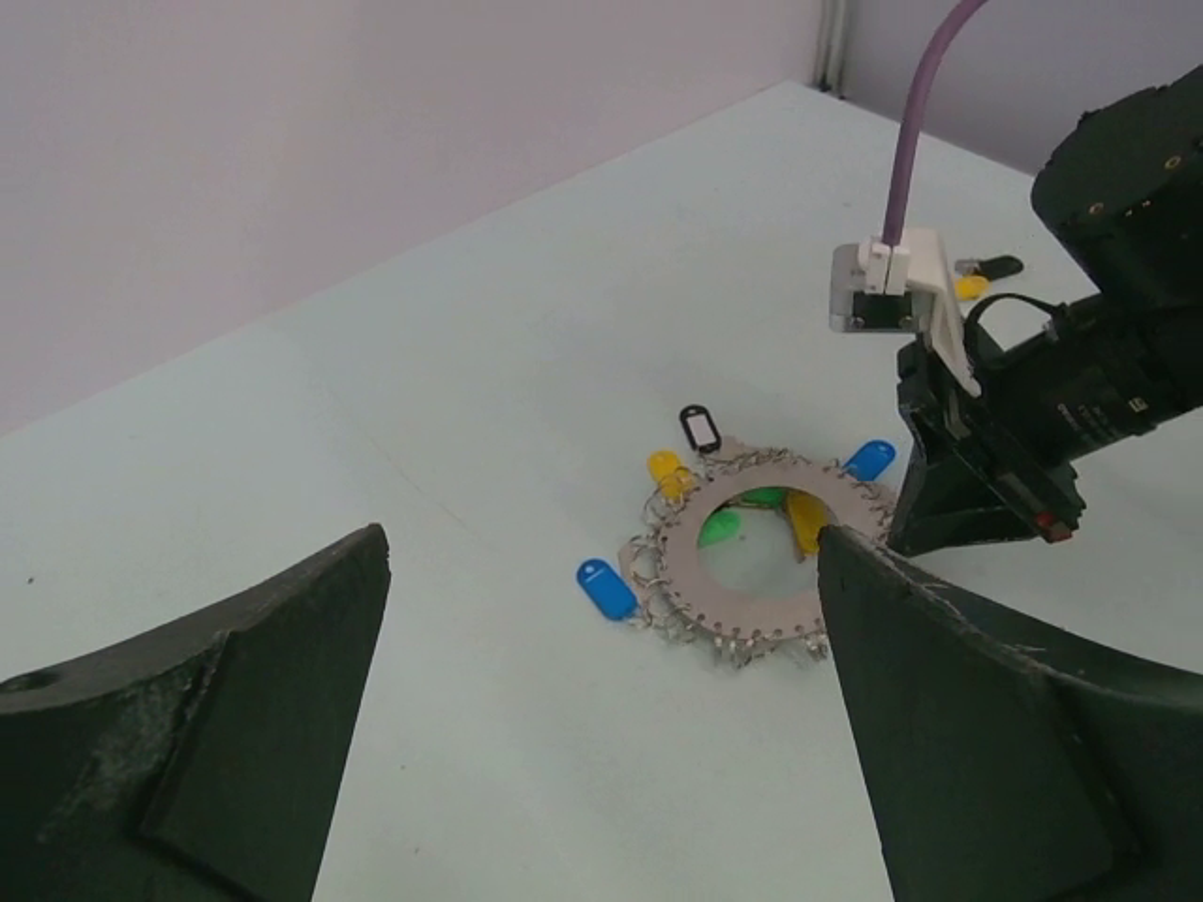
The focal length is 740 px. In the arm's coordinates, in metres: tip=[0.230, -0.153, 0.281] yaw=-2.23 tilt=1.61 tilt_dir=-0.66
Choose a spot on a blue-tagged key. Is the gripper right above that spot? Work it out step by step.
Blue-tagged key: pixel (598, 581)
Spot straight below the gripper: (649, 867)
Gap right in the image ≈ -0.025 m
Gap up in the image ≈ 0.158 m
Image right, in the arm's axes = (cos(yaw), sin(yaw)) = (cos(-2.23), sin(-2.23)) = (-0.612, -0.790)
Image up, in the arm's axes = (-sin(yaw), cos(yaw)) = (0.790, -0.612)
Move = gap right × image right + gap up × image up = -0.025 × (-0.612, -0.790) + 0.158 × (0.790, -0.612) = (0.140, -0.077) m
Target = tip + move = (0.230, -0.153) + (0.140, -0.077) = (0.370, -0.230) m
Distance to move = √(0.140² + (-0.077)²) = 0.160 m
Lined up (within 0.02 m)? 0.160 ≥ 0.02, so no
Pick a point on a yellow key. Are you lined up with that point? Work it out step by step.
Yellow key: pixel (670, 474)
Spot straight below the gripper: (649, 867)
Gap right in the image ≈ 0.024 m
Gap up in the image ≈ 0.242 m
Image right, in the arm's axes = (cos(yaw), sin(yaw)) = (cos(-2.23), sin(-2.23)) = (-0.612, -0.790)
Image up, in the arm's axes = (-sin(yaw), cos(yaw)) = (0.790, -0.612)
Move = gap right × image right + gap up × image up = 0.024 × (-0.612, -0.790) + 0.242 × (0.790, -0.612) = (0.176, -0.167) m
Target = tip + move = (0.230, -0.153) + (0.176, -0.167) = (0.406, -0.320) m
Distance to move = √(0.176² + (-0.167)²) = 0.243 m
Lined up (within 0.02 m)? 0.243 ≥ 0.02, so no
